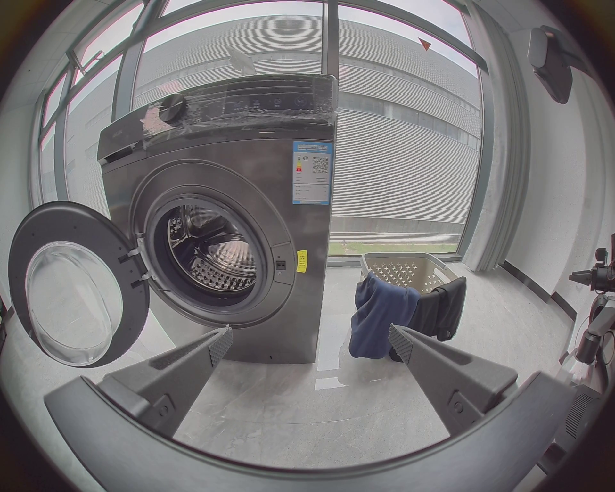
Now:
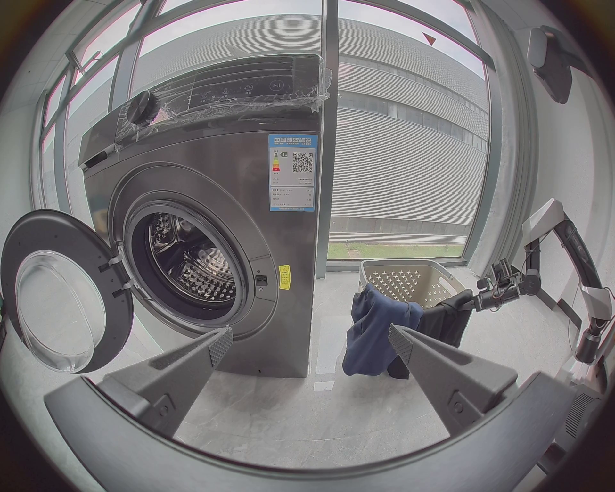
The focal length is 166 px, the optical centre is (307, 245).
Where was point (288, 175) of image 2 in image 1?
[308, 175]
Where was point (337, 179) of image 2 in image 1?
[335, 179]
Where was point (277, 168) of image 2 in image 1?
[300, 169]
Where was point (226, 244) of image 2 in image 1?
[251, 232]
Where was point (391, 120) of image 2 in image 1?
[387, 120]
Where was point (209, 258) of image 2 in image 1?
[218, 253]
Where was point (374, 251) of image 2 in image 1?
[372, 247]
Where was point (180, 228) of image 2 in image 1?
[191, 224]
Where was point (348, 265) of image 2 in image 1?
[349, 260]
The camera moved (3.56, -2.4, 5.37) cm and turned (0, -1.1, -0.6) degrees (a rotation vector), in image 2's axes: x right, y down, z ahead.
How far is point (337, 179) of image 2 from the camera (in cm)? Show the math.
In image 1: (335, 179)
Lens distortion: small
With the camera's turn undone = (335, 179) rotated by (0, 1.1, 0.6) degrees = (339, 179)
Disparity in x = 339 - 337 = 2 px, too small to triangulate
Estimated depth: about 97.0 cm
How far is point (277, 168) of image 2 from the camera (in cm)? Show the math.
In image 1: (300, 169)
Lens distortion: small
With the camera's turn undone = (300, 169) rotated by (0, 1.1, 0.6) degrees = (304, 169)
Disparity in x = 304 - 277 = 27 px
Pixels from centre = 304 - 307 = -3 px
Depth = (focal length * move right - pixels from centre * move ahead) / disparity = (166 * 3.56 - (-3) * 5.37) / 27 = (590.96 - (-16.11)) / 27 = 607.07 / 27 = 22.5 cm
